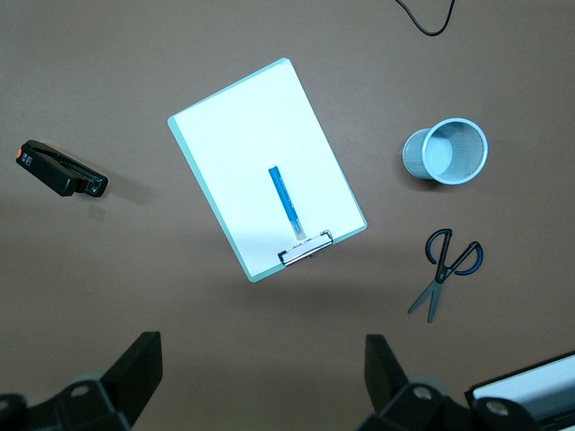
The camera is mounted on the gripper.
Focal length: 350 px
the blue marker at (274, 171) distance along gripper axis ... 416 millimeters
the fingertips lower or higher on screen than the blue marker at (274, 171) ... lower
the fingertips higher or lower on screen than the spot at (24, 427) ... higher
